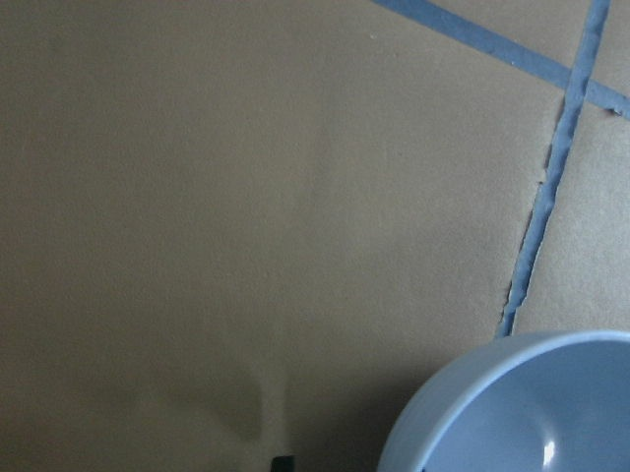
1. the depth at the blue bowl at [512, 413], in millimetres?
197 millimetres
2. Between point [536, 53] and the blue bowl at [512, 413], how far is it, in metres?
0.159 metres
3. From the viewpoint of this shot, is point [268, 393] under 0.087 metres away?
No
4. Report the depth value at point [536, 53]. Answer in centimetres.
20.5 centimetres
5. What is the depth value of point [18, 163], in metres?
0.160 metres
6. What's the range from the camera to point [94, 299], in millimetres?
167 millimetres
